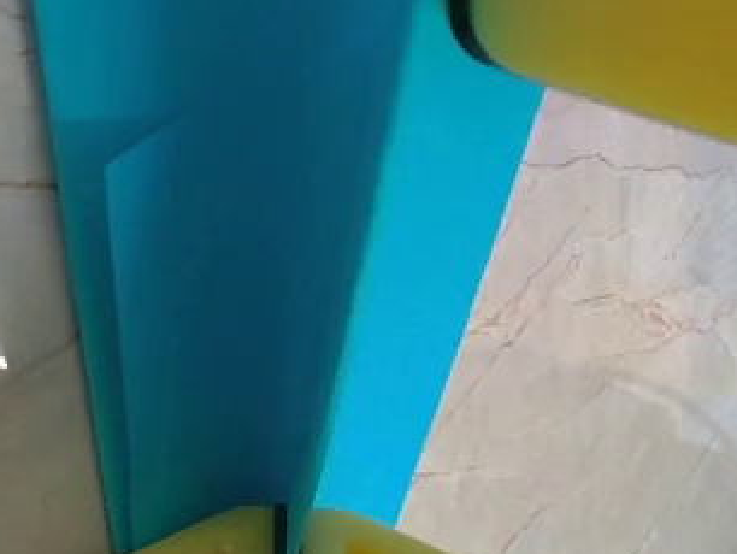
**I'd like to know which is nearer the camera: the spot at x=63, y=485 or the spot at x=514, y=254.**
spot at x=63, y=485

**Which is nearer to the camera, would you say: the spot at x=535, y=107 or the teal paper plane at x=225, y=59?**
teal paper plane at x=225, y=59

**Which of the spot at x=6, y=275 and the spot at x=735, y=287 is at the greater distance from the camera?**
spot at x=735, y=287

